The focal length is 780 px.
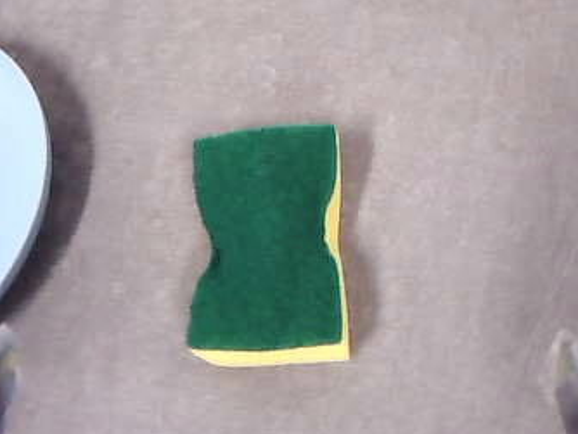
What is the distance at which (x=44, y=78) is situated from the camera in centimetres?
43.5

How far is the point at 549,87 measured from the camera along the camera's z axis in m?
0.36

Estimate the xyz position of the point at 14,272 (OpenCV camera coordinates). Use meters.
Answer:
(-0.130, 0.026, 0.370)

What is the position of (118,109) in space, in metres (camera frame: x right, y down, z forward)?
(-0.091, -0.057, 0.414)

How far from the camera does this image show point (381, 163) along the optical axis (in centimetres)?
36.6

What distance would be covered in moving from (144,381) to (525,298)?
0.17 metres

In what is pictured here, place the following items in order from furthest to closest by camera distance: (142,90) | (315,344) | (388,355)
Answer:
(142,90) → (388,355) → (315,344)

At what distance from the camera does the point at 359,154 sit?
1.217ft

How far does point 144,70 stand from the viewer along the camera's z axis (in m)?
0.42

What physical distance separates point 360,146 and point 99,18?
17.5 cm

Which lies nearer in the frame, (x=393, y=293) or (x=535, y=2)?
(x=393, y=293)

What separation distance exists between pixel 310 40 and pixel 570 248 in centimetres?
16.5

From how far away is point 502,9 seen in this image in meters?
0.38

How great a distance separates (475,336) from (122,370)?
0.527ft

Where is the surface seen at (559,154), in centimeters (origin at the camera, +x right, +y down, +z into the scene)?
(12.0, -2.8, 34.6)

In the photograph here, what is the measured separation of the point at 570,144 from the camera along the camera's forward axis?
346mm

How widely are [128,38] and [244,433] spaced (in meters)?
0.22

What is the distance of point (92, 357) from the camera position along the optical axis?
369 mm

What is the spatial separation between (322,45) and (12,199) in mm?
178

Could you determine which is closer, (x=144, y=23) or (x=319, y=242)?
(x=319, y=242)

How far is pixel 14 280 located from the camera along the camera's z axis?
0.39 meters

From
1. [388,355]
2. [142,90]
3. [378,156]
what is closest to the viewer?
[388,355]

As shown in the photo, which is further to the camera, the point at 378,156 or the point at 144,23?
the point at 144,23
